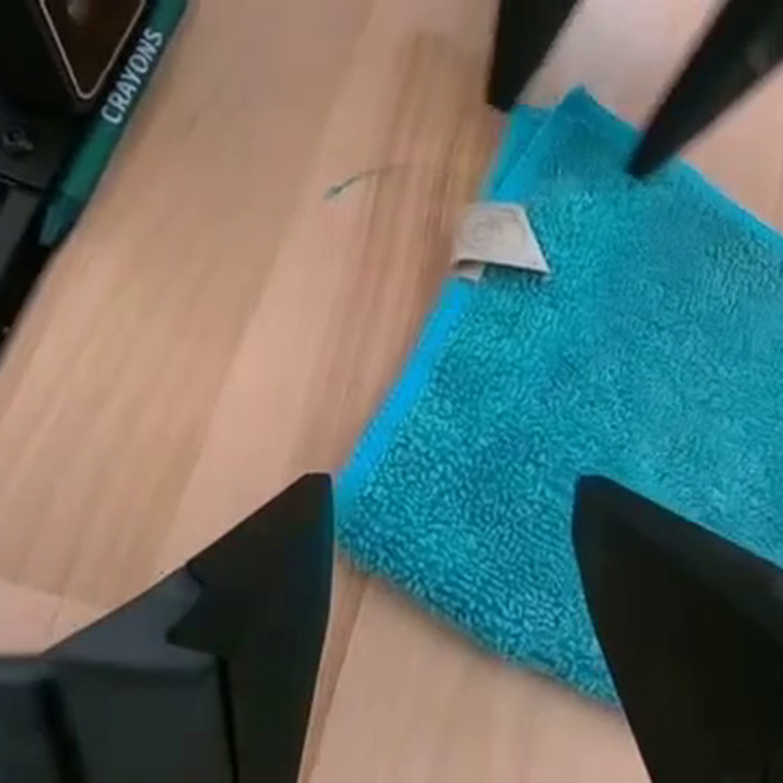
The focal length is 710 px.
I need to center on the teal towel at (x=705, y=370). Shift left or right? Right
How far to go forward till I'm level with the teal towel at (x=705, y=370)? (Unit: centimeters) Roughly 8.2 cm
